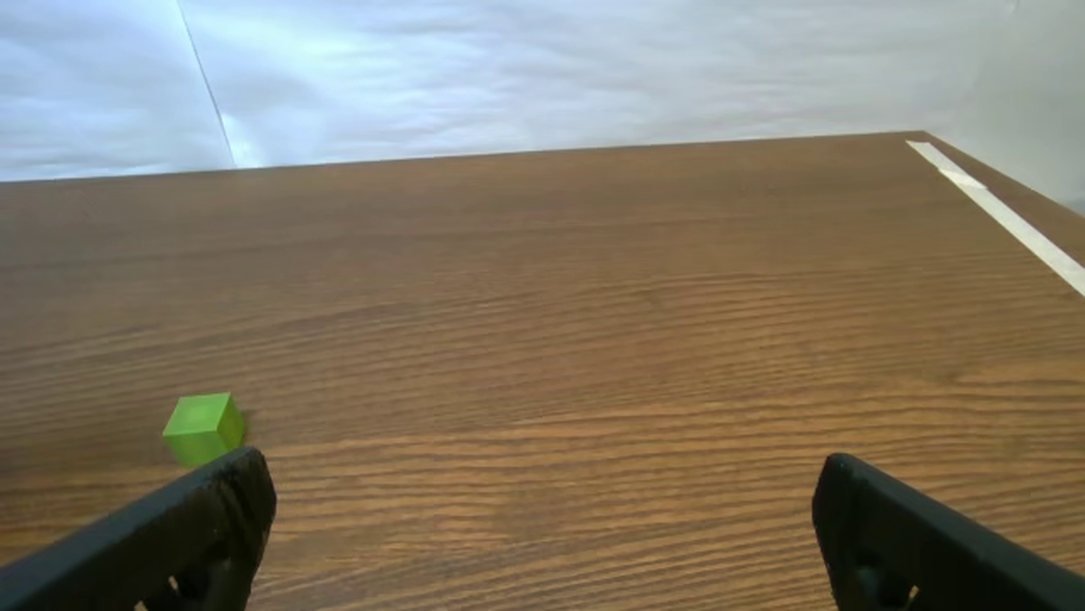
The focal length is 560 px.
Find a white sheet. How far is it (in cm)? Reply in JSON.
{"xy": [351, 82], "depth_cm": 54.5}
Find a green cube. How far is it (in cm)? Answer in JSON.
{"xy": [205, 430], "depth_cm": 28.5}
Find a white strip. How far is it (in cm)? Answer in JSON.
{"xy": [1063, 265], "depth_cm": 43.7}
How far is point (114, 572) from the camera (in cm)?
6.6
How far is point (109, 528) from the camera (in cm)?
7.1
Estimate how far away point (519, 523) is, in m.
0.264
